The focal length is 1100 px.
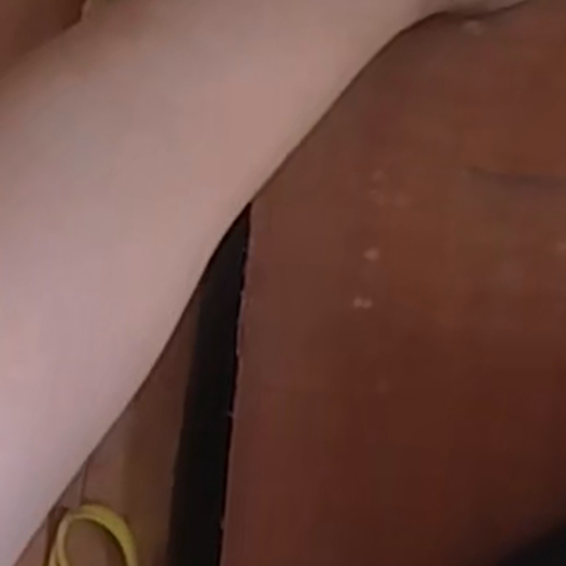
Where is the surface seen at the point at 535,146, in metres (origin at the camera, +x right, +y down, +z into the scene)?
(0.083, -0.045, 0.365)

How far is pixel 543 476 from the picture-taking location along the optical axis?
0.376 m

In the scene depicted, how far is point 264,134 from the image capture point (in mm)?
262

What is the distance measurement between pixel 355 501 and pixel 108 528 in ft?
0.402

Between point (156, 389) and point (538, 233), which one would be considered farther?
point (156, 389)

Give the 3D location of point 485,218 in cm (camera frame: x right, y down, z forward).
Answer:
(6.7, -2.1, 36.9)

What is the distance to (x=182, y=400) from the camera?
45.1 cm

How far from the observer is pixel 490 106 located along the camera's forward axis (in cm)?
36.4

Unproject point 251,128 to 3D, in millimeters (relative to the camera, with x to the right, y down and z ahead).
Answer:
(-7, -36, 256)

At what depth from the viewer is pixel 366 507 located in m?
0.378

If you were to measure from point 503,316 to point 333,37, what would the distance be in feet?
0.429

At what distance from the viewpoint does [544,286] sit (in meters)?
0.372

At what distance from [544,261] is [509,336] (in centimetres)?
2.8

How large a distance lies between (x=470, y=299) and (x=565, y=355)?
36 mm

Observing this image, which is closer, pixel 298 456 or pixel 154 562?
pixel 298 456

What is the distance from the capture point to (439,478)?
0.377 metres

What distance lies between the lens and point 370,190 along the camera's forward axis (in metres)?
0.368

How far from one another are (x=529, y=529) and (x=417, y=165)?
128mm

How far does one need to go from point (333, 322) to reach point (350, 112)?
7.0 centimetres

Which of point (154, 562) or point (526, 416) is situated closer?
point (526, 416)

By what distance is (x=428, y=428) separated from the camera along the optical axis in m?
0.376
